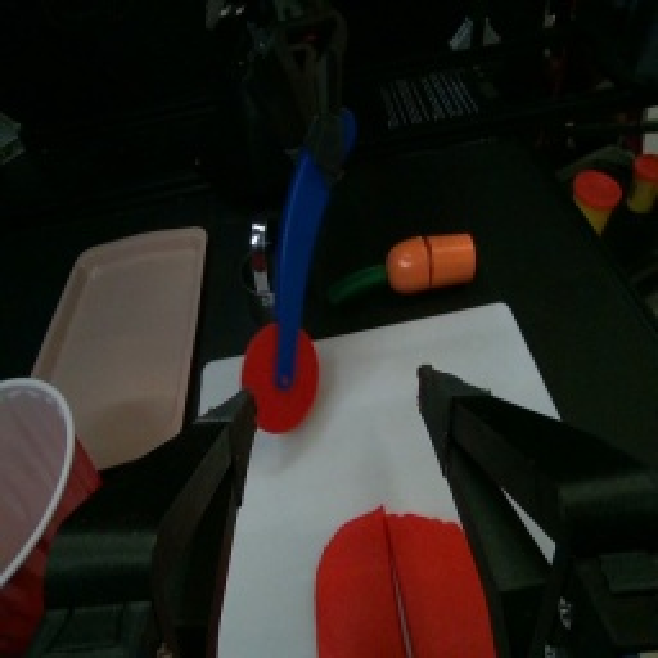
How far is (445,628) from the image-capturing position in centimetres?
22.3

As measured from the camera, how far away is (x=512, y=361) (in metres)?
0.318

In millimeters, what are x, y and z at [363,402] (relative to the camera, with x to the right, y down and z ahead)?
(26, 41, 311)

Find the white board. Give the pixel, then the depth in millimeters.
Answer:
(412, 425), 298 millimeters

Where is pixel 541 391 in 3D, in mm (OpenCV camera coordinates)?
(159, 34, 302)

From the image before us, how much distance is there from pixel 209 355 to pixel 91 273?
0.558 ft

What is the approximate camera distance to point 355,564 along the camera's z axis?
0.243 m

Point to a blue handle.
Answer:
(307, 227)

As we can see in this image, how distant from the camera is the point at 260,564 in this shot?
0.848 feet

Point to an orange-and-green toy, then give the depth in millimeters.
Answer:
[433, 258], 346 millimeters

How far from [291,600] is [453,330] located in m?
0.200

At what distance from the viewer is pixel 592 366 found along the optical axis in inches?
12.22

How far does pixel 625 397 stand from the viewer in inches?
11.61

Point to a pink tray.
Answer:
(114, 299)

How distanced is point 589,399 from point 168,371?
0.334 metres

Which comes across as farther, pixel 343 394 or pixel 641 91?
pixel 641 91

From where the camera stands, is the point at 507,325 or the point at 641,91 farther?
the point at 641,91

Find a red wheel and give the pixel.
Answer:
(284, 409)

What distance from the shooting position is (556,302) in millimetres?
345

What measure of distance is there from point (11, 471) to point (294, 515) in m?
0.169

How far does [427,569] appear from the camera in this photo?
24.0 cm
